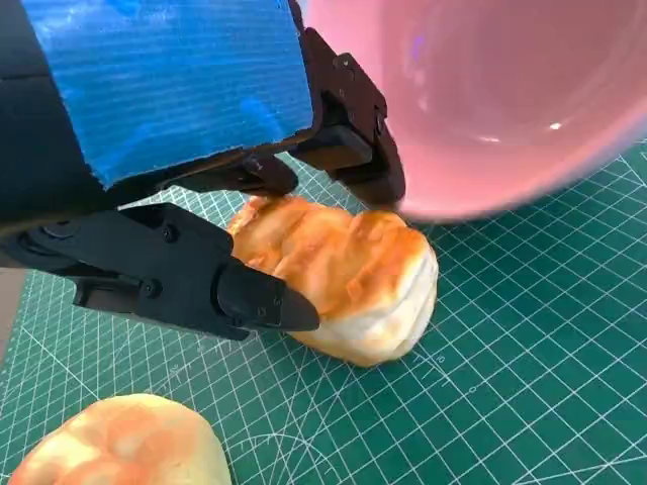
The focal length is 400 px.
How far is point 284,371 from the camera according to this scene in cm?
17.3

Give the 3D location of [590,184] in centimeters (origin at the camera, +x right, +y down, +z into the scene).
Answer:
(12.8, -2.9, 18.6)

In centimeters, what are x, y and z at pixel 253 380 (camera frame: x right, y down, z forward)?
(-3.1, 6.0, 17.5)

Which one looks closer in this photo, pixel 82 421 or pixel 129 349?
pixel 82 421

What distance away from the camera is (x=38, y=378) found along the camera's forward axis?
0.224m

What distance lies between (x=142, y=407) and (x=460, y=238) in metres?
0.152

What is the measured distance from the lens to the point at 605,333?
0.454 feet

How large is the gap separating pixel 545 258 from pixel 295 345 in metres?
0.115

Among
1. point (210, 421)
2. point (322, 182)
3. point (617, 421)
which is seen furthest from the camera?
point (322, 182)

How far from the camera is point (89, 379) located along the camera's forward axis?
0.688 feet

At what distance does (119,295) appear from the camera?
0.262 feet

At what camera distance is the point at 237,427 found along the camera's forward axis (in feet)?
0.530

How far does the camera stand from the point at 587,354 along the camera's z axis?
0.136 m

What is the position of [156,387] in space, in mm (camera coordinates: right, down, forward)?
(-80, 69, 191)

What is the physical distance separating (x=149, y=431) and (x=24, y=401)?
0.455 ft

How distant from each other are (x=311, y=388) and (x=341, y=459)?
1.21 inches

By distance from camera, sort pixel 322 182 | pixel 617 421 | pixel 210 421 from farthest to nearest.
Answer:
pixel 322 182 → pixel 210 421 → pixel 617 421

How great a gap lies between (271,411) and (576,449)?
0.351 feet

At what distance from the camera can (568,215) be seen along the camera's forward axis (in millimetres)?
178

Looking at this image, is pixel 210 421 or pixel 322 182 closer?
pixel 210 421

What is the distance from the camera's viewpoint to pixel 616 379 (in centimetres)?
12.8
